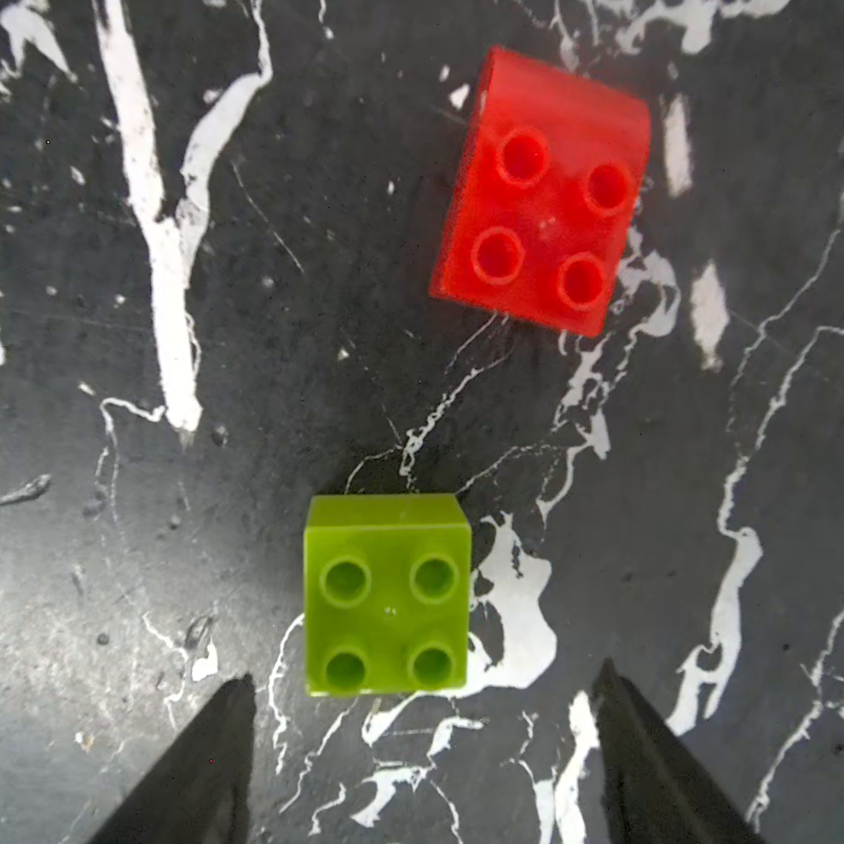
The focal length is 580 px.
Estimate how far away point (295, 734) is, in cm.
13.2
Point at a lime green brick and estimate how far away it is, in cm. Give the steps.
Pixel: (389, 545)
Endpoints: (305, 594), (469, 594)
Size in the image = 469 - 305 = 164 px
True size: about 3.1 cm
Distance from the camera = focal length * true size / size in the image = 580 * 3.1 / 164 = 11.0 cm
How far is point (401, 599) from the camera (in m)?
0.108
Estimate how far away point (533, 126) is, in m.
0.102
